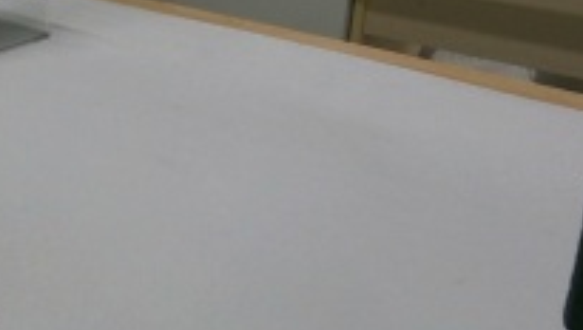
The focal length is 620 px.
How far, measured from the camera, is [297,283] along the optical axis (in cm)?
23.5

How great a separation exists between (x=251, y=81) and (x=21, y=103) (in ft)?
0.494

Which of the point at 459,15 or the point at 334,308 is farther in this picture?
the point at 459,15

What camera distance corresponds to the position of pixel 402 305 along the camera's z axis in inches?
9.09

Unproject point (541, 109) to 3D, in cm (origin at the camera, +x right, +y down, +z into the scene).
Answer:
(15.7, -3.5, 41.4)

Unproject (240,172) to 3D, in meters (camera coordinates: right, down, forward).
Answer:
(-0.026, 0.004, 0.308)

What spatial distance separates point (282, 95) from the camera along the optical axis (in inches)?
15.78

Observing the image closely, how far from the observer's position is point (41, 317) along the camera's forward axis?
205 millimetres

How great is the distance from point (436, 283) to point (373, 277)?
24mm

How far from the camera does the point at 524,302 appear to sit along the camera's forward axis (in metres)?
0.239

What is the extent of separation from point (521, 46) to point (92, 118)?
131.3 centimetres

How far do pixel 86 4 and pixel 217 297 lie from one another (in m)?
0.434

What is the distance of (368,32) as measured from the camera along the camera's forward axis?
1.627 m

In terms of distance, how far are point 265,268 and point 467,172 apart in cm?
13.8

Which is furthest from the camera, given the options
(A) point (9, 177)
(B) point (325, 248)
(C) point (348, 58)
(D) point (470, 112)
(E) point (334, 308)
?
(C) point (348, 58)

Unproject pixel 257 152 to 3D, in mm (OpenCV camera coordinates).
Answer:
(-19, -7, 328)

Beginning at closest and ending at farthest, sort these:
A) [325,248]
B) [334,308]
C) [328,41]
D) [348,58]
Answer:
[334,308] → [325,248] → [348,58] → [328,41]

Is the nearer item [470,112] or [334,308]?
[334,308]

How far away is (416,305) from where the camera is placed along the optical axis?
232 mm

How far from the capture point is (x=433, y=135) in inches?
14.42

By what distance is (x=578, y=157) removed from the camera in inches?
13.94

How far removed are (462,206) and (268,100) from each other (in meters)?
0.144
